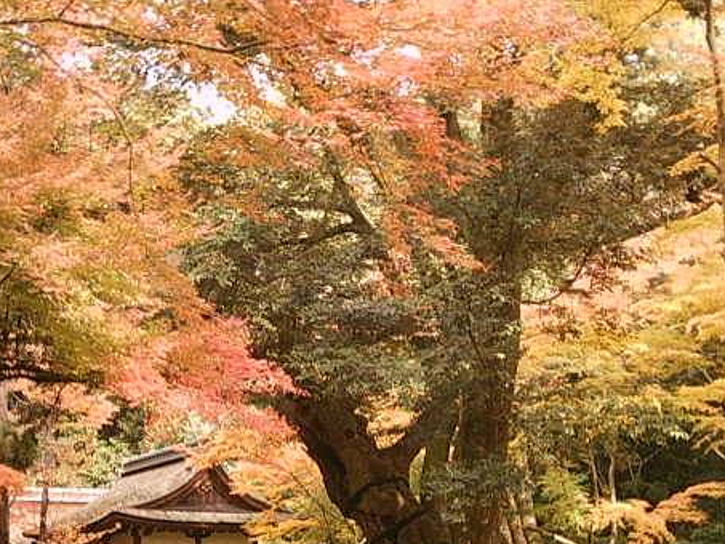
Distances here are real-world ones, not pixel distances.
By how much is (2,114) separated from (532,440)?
22.1 feet

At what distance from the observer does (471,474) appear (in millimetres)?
10012

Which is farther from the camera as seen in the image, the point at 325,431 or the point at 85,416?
the point at 85,416

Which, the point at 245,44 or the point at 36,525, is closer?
the point at 245,44

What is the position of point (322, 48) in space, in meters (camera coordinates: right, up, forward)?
(-0.22, 1.20, 5.31)

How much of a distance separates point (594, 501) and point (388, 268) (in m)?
9.27

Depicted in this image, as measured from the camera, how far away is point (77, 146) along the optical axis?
7.65 m

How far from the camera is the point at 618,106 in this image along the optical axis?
8.61 m

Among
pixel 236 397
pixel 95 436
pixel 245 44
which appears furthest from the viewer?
pixel 95 436

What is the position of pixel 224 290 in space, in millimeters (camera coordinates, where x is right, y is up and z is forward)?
(-1433, -192, 10177)

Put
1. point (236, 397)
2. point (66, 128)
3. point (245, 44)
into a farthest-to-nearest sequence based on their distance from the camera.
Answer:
point (236, 397) → point (66, 128) → point (245, 44)

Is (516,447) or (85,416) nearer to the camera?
(516,447)

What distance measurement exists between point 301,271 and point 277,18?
493 centimetres

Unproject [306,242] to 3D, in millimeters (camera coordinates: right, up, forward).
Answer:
(-597, 314, 10437)

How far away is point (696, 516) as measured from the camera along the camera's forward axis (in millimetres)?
16353

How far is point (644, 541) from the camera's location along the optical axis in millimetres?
16150

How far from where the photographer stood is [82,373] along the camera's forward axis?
807 cm

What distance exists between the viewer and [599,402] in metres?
10.5

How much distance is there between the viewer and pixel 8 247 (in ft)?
20.2

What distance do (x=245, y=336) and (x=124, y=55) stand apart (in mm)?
2758

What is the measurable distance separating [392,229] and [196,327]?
196cm

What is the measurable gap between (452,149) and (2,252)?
16.0ft

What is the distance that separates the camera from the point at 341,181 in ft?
34.0
